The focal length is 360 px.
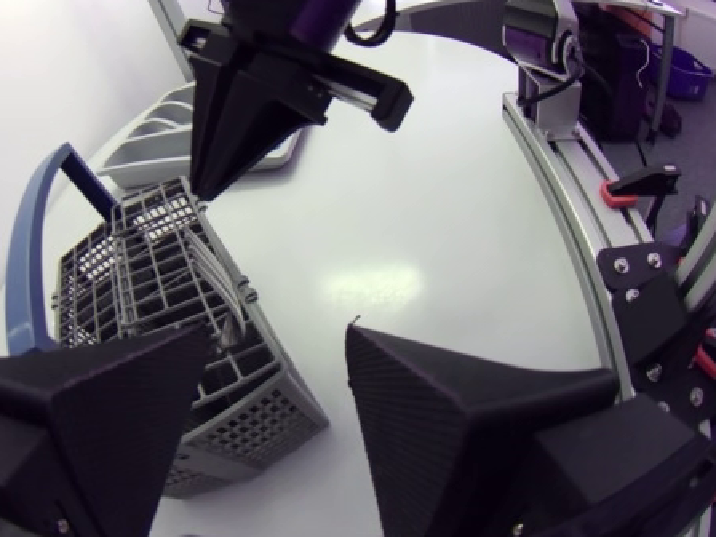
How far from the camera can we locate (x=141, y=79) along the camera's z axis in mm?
882

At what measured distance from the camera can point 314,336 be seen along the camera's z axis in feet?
1.008

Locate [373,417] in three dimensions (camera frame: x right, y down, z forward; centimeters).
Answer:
(0.5, 3.9, 8.9)

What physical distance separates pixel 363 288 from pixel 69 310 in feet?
0.819

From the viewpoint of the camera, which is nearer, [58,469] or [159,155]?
[58,469]

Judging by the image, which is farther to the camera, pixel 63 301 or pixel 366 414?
pixel 63 301

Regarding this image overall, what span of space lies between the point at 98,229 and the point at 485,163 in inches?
16.30

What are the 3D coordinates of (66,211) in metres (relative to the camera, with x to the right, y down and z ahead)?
(-0.566, -0.103, 0.535)

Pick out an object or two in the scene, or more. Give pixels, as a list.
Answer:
- drawer organizer (160, 125)

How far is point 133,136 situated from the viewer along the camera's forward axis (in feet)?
1.794

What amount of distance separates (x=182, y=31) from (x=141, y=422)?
0.240 meters

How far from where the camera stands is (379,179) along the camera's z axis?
0.414 metres

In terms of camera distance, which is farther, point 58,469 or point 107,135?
point 107,135

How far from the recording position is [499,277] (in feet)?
1.017

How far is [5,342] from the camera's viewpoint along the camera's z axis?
0.351m

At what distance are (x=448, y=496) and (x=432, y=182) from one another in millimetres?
375

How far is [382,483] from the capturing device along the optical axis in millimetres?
80

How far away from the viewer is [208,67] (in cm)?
15.9
